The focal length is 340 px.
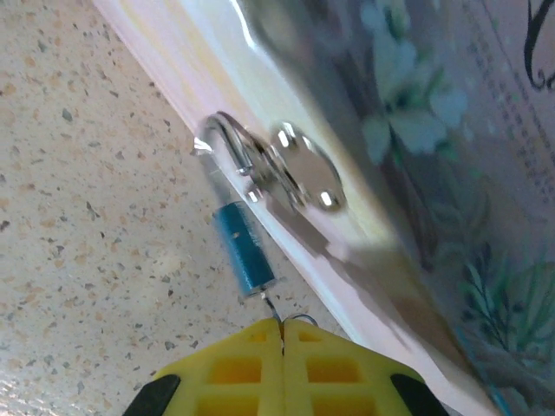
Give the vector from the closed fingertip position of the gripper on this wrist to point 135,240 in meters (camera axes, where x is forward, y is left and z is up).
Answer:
(0.035, 0.055, 0.024)

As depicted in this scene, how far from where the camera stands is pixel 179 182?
13.4 cm

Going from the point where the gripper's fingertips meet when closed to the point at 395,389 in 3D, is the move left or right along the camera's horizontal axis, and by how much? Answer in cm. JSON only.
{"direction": "right", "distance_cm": 1.9}

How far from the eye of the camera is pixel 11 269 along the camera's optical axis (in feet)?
0.37

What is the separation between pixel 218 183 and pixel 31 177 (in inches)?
2.55

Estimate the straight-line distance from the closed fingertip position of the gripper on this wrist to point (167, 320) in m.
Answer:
0.06

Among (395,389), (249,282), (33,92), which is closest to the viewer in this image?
(395,389)

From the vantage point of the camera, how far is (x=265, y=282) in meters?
0.09

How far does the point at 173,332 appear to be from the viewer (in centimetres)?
13.5

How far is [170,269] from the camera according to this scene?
134 millimetres

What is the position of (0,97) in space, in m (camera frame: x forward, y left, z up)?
(0.110, 0.091, 0.037)

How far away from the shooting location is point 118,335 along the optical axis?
126 mm

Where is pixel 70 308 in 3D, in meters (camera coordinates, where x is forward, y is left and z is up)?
(0.120, 0.074, -0.035)

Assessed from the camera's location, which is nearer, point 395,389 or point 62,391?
point 395,389

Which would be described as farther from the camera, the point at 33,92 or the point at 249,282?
the point at 33,92

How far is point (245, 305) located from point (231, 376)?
0.249 feet

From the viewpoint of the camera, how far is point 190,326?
13.7cm

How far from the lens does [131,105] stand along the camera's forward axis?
126 mm

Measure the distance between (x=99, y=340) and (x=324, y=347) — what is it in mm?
93

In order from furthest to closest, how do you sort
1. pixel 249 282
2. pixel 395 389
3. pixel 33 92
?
pixel 33 92 → pixel 249 282 → pixel 395 389

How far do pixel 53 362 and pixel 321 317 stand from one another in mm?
109

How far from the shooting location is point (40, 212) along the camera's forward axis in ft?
0.38

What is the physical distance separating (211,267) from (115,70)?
83 mm

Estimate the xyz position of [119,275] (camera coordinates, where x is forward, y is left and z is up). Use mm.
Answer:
(126, 59, -24)

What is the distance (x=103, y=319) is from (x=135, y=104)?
8.1 centimetres

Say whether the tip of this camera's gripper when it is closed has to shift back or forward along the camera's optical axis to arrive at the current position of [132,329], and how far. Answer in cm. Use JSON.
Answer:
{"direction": "forward", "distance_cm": 3.5}
